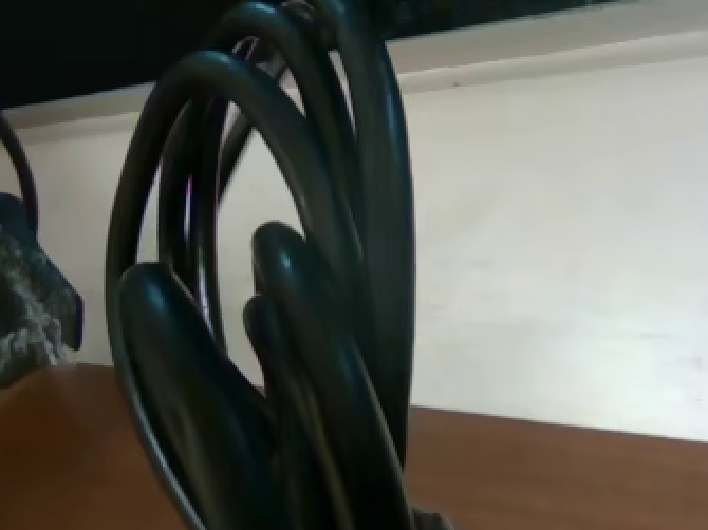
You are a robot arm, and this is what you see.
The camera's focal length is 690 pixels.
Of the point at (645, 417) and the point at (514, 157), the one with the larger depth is the point at (645, 417).
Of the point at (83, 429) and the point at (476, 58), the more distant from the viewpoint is the point at (83, 429).
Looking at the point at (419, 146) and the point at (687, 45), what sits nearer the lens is the point at (687, 45).
